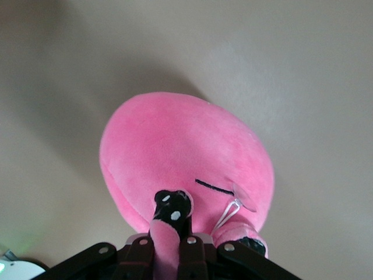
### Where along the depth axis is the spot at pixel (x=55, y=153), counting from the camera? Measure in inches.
Roughly 17.5 inches.

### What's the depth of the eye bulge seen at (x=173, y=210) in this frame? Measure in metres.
I'd say 0.137 metres.

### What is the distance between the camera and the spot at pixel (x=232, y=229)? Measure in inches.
Roughly 5.7 inches from the viewpoint.

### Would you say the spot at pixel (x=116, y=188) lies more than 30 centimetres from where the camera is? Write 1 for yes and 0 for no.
0

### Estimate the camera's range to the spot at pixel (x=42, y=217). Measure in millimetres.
Somewhere near 492 millimetres.

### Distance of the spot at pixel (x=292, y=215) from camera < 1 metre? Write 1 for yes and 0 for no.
1

